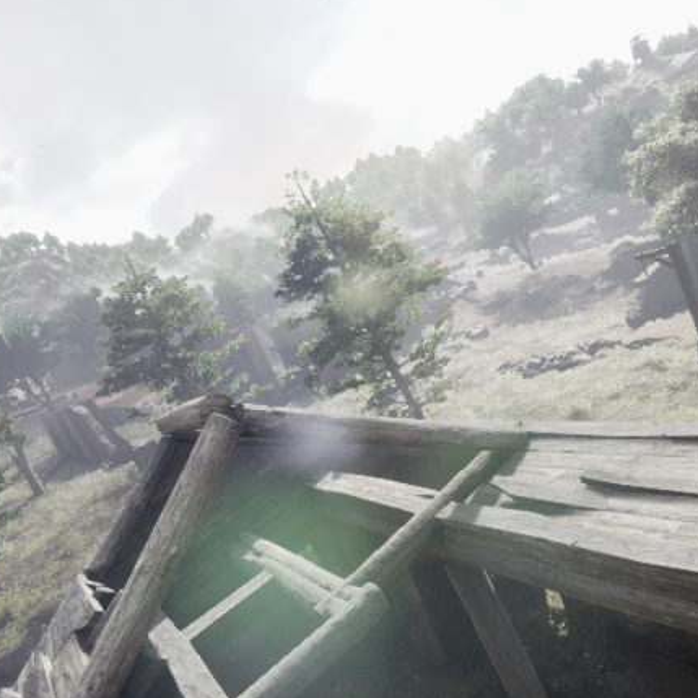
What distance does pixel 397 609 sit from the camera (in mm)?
10448

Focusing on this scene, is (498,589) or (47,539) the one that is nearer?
(498,589)

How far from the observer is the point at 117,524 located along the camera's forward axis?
9645mm

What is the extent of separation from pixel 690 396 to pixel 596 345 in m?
8.09

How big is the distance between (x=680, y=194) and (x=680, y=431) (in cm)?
3068

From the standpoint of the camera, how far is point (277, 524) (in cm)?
1117

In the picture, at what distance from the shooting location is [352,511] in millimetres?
10058

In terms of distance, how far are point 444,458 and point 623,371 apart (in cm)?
1348

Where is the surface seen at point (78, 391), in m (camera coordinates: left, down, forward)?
(40.08, 6.38, 76.60)

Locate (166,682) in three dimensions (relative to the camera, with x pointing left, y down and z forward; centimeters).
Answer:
(262, 479, 739)

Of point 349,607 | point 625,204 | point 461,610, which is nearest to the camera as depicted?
point 349,607

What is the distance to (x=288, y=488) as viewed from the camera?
11557mm

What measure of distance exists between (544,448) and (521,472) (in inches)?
26.8

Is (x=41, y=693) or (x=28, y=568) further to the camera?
(x=28, y=568)

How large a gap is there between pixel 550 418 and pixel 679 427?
12.8 m

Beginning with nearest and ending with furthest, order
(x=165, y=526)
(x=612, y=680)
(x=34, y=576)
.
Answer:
1. (x=165, y=526)
2. (x=612, y=680)
3. (x=34, y=576)

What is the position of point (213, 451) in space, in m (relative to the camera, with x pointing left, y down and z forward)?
(1.58, 1.21, 6.06)

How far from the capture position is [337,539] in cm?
1215

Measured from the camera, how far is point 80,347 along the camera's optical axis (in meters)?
64.2

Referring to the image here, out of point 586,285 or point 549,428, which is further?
point 586,285

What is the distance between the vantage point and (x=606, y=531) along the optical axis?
5879mm

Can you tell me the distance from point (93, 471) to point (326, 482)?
29265 mm

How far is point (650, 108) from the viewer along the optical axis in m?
44.3
